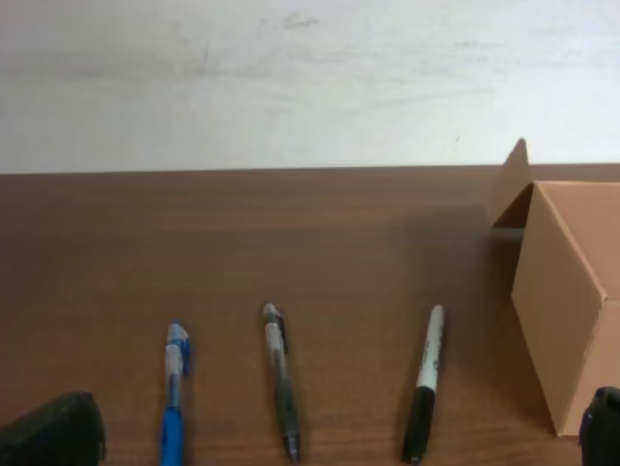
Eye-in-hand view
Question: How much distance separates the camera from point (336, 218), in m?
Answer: 0.515m

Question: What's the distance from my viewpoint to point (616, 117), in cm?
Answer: 57.1cm

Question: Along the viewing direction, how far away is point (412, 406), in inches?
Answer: 11.6in

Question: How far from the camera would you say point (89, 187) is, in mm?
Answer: 612mm

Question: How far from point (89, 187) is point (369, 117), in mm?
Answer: 343mm

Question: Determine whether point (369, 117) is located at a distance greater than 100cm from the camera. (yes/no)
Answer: No

